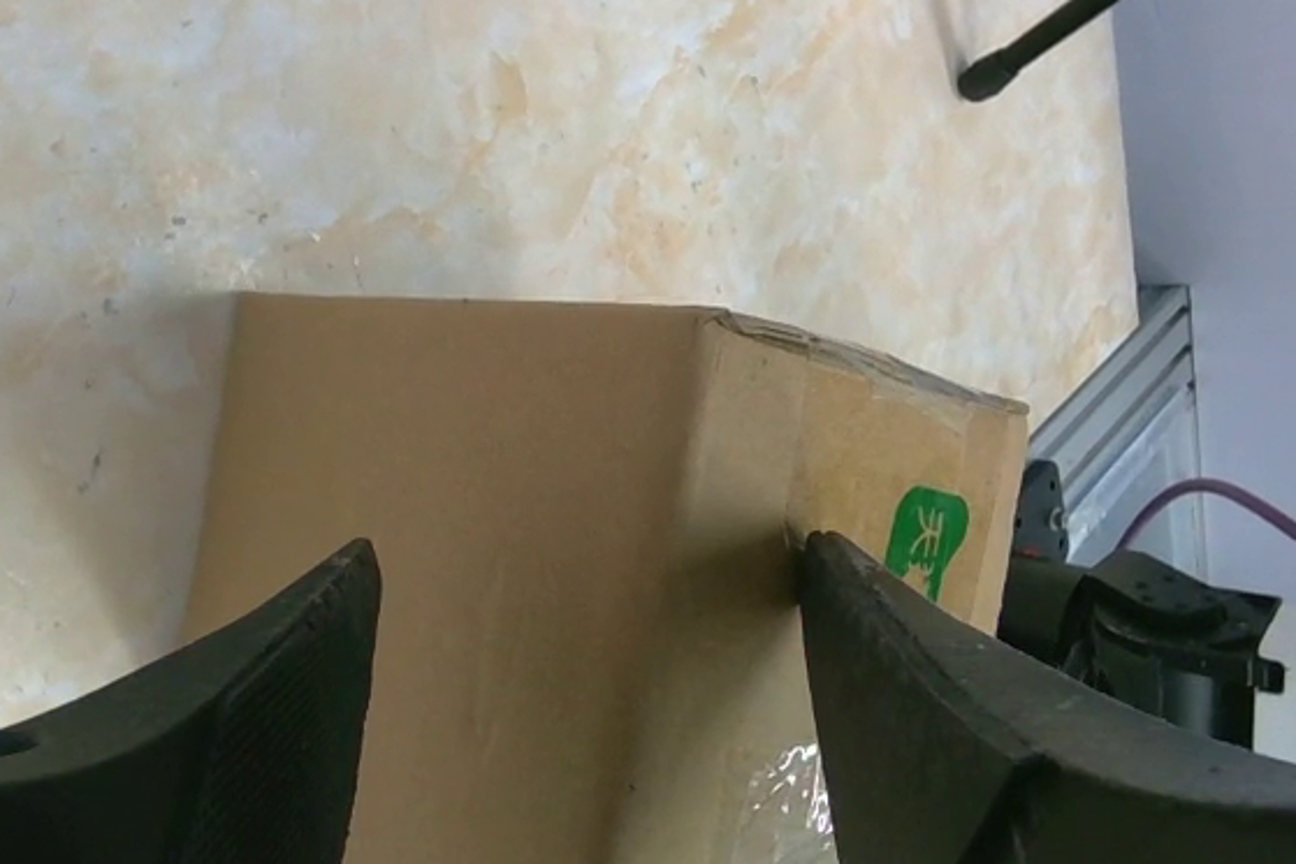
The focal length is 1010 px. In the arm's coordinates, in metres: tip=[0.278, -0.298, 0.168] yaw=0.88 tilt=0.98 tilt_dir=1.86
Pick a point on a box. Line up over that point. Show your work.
Box: at (587, 457)
Spot straight below the gripper: (593, 558)
Error right in the picture ≈ -0.003 m
Error up in the picture ≈ 0.016 m
Picture right, in the arm's axes = (cos(yaw), sin(yaw)) = (cos(0.88), sin(0.88)) = (0.637, 0.771)
Picture up, in the arm's axes = (-sin(yaw), cos(yaw)) = (-0.771, 0.637)
Move = error right × picture right + error up × picture up = -0.003 × (0.637, 0.771) + 0.016 × (-0.771, 0.637) = (-0.014, 0.008) m
Target = tip + move = (0.278, -0.298) + (-0.014, 0.008) = (0.264, -0.290) m
Distance to move = √((-0.014)² + 0.008²) = 0.016 m
Lined up before moving (within 0.02 m)? 0.016 < 0.02, so yes
